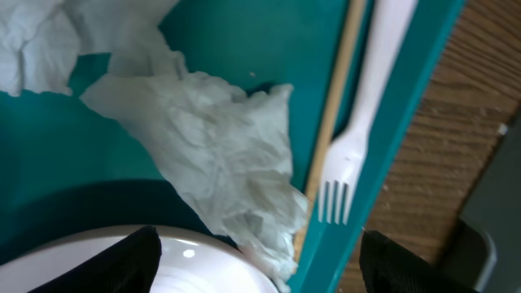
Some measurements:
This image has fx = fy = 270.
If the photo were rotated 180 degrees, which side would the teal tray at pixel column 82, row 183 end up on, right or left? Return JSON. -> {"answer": "right"}
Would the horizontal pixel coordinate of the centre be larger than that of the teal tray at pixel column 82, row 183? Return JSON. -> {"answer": "yes"}
